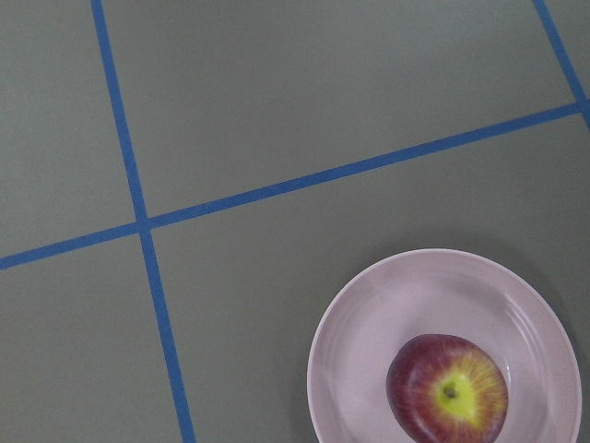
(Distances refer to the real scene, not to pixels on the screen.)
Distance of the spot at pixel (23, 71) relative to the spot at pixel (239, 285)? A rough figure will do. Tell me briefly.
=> They're about 29 cm apart.
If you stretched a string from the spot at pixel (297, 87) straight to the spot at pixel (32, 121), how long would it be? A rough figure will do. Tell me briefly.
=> About 25 cm.
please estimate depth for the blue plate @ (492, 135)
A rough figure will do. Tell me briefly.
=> There isn't a blue plate in this view.
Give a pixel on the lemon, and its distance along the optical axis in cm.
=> I can't spot any lemon.
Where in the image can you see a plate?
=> (370, 323)
